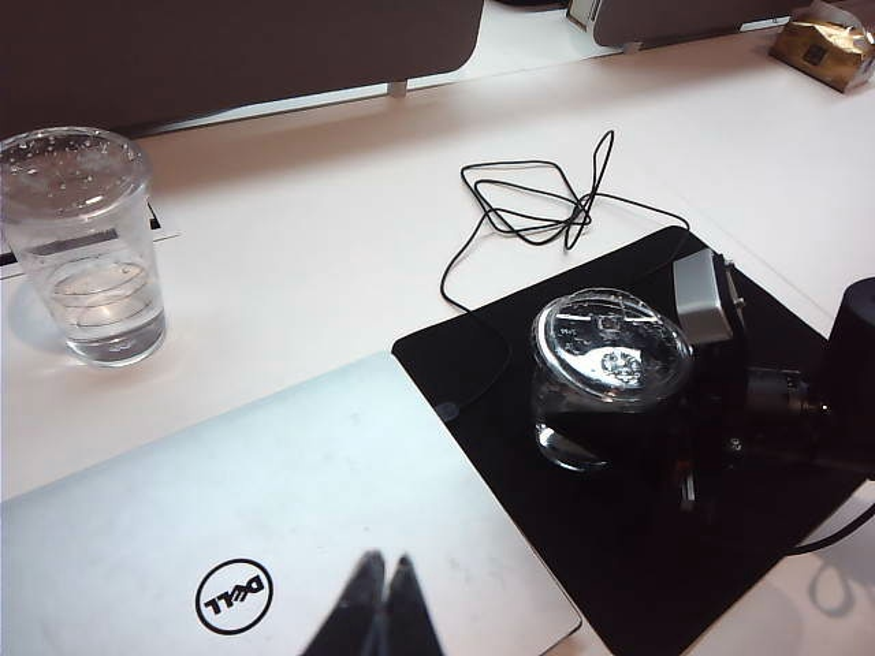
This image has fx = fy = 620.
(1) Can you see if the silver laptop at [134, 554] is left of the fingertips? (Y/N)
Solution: Y
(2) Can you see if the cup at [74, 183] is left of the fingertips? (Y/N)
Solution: Y
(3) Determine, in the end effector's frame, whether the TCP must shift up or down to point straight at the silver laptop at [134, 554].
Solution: down
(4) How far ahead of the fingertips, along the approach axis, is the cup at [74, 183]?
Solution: 28.8 cm
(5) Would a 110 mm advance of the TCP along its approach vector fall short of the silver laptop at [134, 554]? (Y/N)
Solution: Y
